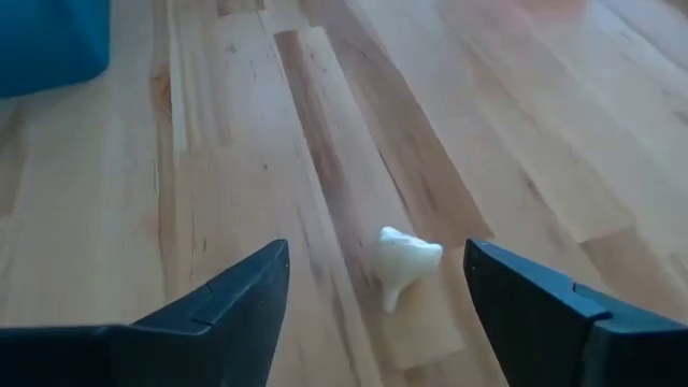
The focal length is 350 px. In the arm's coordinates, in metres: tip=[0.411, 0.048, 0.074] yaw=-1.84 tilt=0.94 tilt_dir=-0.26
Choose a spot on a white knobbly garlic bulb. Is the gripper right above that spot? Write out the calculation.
White knobbly garlic bulb: at (406, 258)
Going straight down, the gripper lands at: (374, 319)
Offset right in the image: about 0.015 m
Offset up in the image: about 0.023 m
Image right, in the arm's axes = (cos(yaw), sin(yaw)) = (cos(-1.84), sin(-1.84)) = (-0.266, -0.964)
Image up, in the arm's axes = (-sin(yaw), cos(yaw)) = (0.964, -0.266)
Move = offset right * image right + offset up * image up = 0.015 * (-0.266, -0.964) + 0.023 * (0.964, -0.266) = (0.018, -0.021) m
Goal = tip + move = (0.411, 0.048) + (0.018, -0.021) = (0.429, 0.027) m
Length of the move = sqrt(0.018^2 + (-0.021)^2) = 0.028 m
Lined up (within 0.02 m)? 0.028 >= 0.02, so no
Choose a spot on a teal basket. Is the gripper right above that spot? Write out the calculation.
Teal basket: at (54, 30)
Going straight down, the gripper lands at: (374, 319)
Offset right in the image: about -0.209 m
Offset up in the image: about 0.173 m
Image right, in the arm's axes = (cos(yaw), sin(yaw)) = (cos(-1.84), sin(-1.84)) = (-0.266, -0.964)
Image up, in the arm's axes = (-sin(yaw), cos(yaw)) = (0.964, -0.266)
Move = offset right * image right + offset up * image up = -0.209 * (-0.266, -0.964) + 0.173 * (0.964, -0.266) = (0.222, 0.155) m
Goal = tip + move = (0.411, 0.048) + (0.222, 0.155) = (0.633, 0.203) m
Length of the move = sqrt(0.222^2 + 0.155^2) = 0.271 m
Lined up (within 0.02 m)? 0.271 >= 0.02, so no
